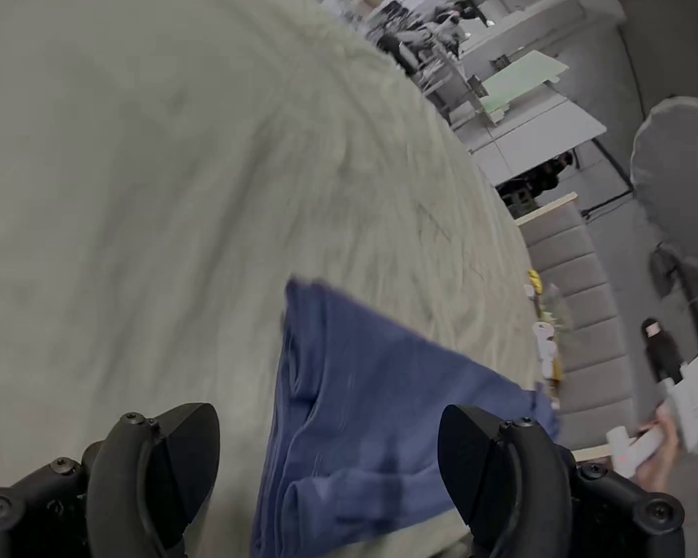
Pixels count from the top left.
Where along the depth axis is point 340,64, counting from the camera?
approx. 361 mm
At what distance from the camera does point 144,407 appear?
approx. 78 mm
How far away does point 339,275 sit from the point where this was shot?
approx. 183 mm
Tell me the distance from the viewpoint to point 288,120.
approx. 205 mm
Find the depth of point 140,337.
approx. 86 mm
